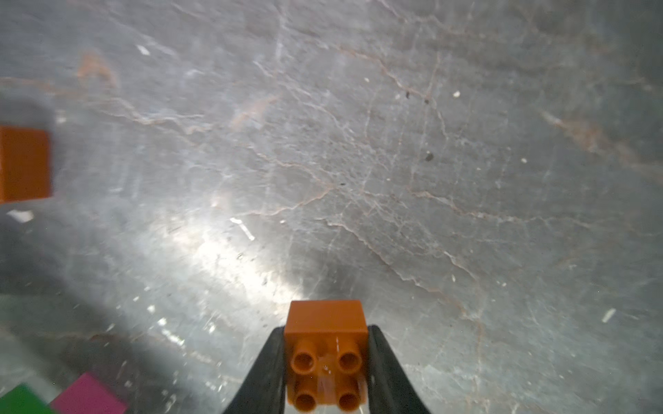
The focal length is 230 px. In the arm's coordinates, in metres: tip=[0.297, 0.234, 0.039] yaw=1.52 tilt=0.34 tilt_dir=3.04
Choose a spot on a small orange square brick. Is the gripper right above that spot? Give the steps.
Small orange square brick: pixel (325, 319)
Spot straight below the gripper: (326, 338)
Gap right in the image ≈ -0.001 m
Gap up in the image ≈ 0.010 m
Image right, in the arm's axes = (cos(yaw), sin(yaw)) = (cos(1.52), sin(1.52)) = (0.051, 0.999)
Image up, in the arm's axes = (-sin(yaw), cos(yaw)) = (-0.999, 0.051)
Move = gap right × image right + gap up × image up = -0.001 × (0.051, 0.999) + 0.010 × (-0.999, 0.051) = (-0.010, 0.000) m
New position = tip + move = (0.297, 0.234) + (-0.010, 0.000) = (0.287, 0.234) m
Length of the move = √((-0.010)² + 0.000²) = 0.010 m
Lined up (within 0.02 m)? 0.010 < 0.02, so yes
